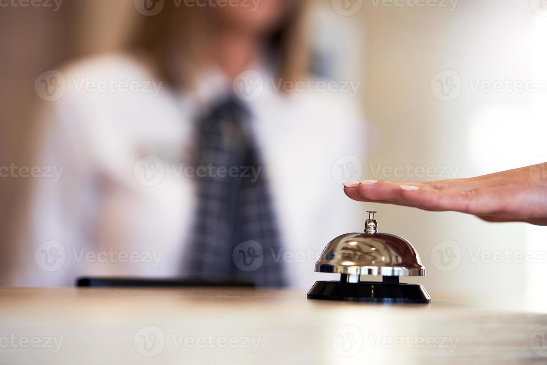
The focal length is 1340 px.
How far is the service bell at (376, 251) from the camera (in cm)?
88.5
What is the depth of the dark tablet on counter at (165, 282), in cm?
141.6
